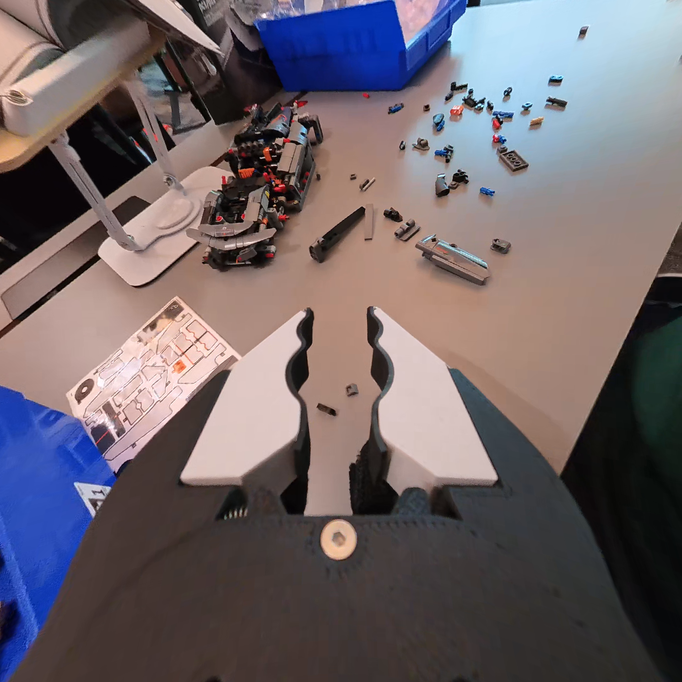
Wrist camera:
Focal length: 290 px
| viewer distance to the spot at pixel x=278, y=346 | 0.10 m |
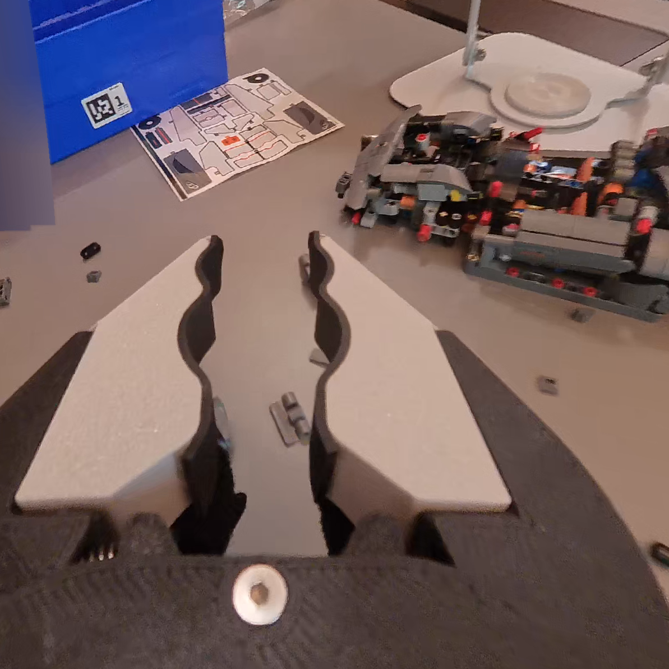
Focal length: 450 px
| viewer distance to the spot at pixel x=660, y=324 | 0.28 m |
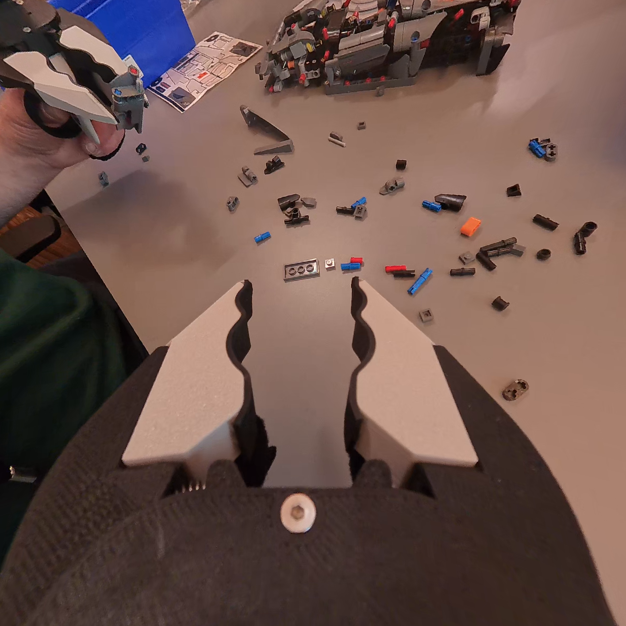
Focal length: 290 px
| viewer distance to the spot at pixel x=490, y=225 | 0.24 m |
